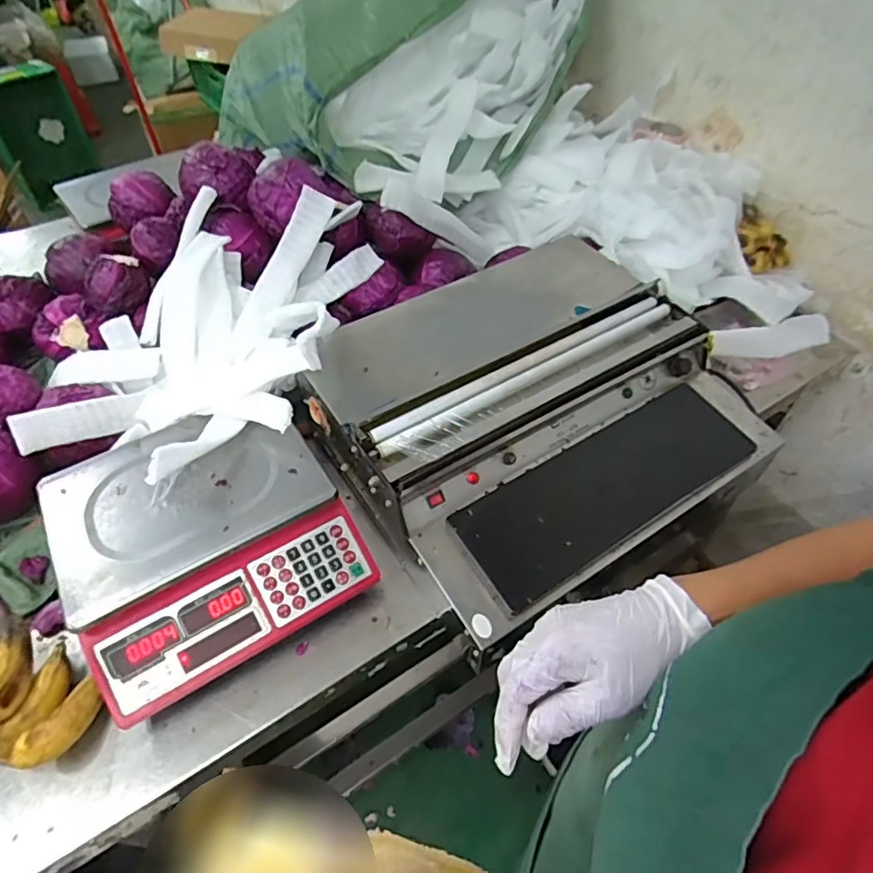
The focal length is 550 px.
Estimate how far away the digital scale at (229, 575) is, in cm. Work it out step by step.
Edge pixels: (64, 623), (336, 488)
Physical size ~ 35.5 cm
Size in pixels = sqrt((336 - 64)**2 + (623 - 488)**2) = 304 px
Depth = focal length * physical size / size in pixels = 550 * 35.5 / 304 = 64.2 cm
